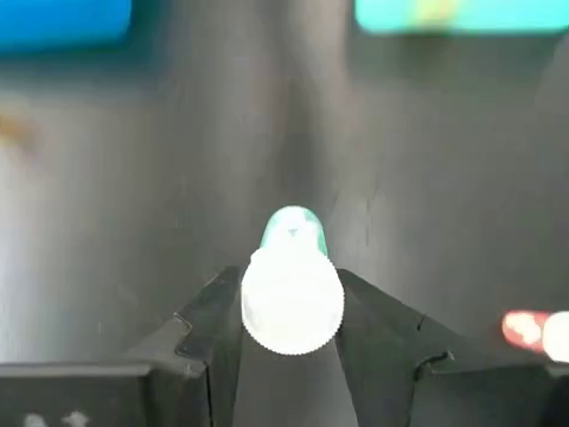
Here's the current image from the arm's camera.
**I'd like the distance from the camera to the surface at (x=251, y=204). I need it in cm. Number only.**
31.1

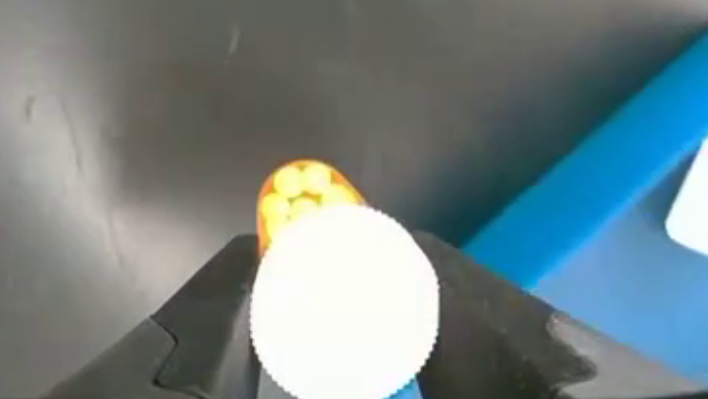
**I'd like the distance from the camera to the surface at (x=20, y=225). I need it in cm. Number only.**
23.1

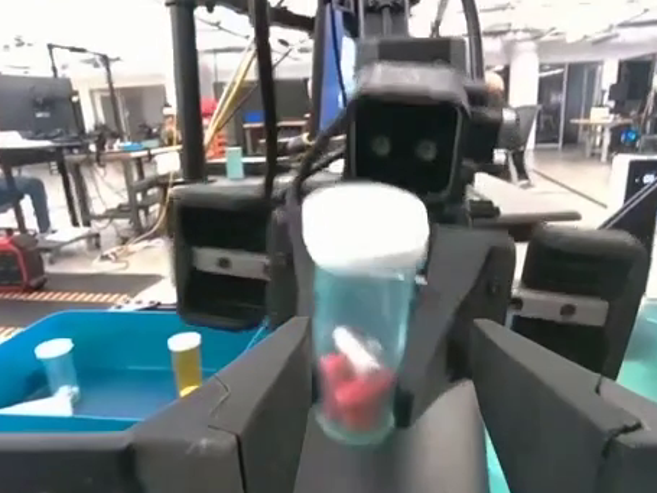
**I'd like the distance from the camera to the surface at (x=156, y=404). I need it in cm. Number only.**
46.1

